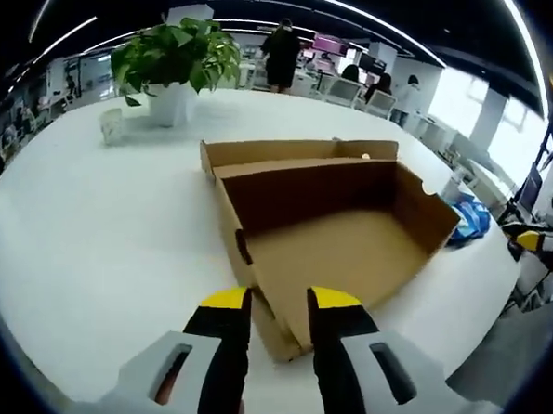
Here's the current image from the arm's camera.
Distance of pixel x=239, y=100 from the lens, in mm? about 711 millimetres
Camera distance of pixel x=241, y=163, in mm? about 334 millimetres
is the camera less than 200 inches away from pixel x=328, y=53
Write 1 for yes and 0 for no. 1
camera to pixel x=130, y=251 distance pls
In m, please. about 0.188 metres
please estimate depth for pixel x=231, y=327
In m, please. about 0.072 metres
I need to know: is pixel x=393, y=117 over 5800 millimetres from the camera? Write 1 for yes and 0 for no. 0
